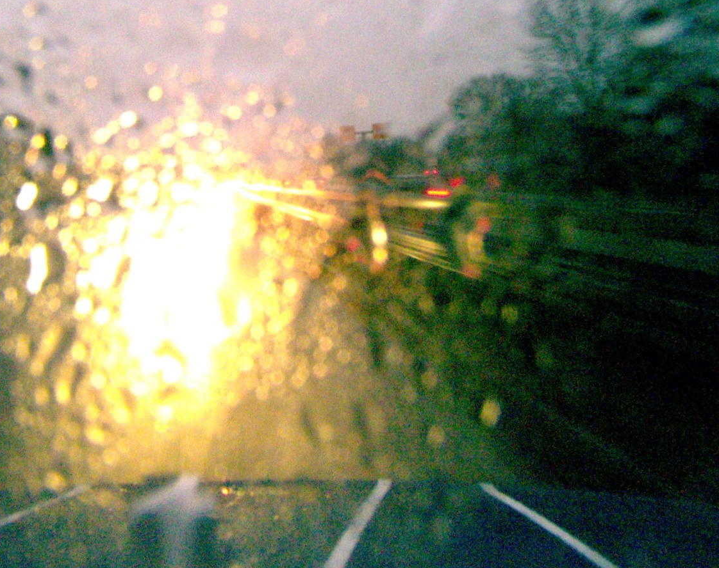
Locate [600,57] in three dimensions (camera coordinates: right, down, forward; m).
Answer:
(14.54, -14.63, 41.22)

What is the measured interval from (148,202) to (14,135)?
54.4 m

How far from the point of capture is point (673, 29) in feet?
95.7

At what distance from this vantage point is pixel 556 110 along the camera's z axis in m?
43.2

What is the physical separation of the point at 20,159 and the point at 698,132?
58.1 m

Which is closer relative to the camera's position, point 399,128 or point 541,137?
point 541,137

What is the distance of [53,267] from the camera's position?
11.0 m

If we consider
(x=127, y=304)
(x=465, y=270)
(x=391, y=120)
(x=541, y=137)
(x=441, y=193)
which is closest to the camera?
(x=465, y=270)

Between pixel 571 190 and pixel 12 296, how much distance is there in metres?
35.0

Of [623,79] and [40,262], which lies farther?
[623,79]

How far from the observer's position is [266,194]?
3205cm

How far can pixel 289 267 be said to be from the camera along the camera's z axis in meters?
11.5

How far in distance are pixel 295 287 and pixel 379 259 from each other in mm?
2509

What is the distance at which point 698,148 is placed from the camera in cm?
3410

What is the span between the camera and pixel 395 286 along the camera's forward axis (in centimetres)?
911

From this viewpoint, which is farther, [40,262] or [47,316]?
[40,262]

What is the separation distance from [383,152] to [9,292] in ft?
228

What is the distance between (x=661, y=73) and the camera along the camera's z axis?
30604 mm

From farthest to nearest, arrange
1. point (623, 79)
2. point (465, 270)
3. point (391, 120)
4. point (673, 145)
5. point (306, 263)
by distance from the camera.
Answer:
point (391, 120) > point (623, 79) > point (673, 145) > point (306, 263) > point (465, 270)

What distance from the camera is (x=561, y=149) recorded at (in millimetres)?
41041

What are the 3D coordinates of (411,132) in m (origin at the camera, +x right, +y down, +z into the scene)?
(5.55, -18.20, 73.00)

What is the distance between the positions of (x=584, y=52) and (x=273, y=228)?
87.5ft

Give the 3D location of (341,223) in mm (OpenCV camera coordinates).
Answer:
(-533, -1424, 14097)
